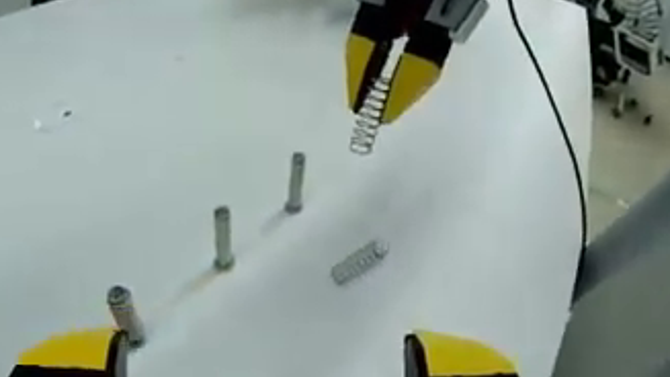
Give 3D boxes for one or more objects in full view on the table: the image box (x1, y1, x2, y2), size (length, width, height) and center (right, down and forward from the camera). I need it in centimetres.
1. small metal cylinder: [213, 207, 234, 270], [1.3, 0.9, 5.4], [-8.1, 4.3, 30.9] cm

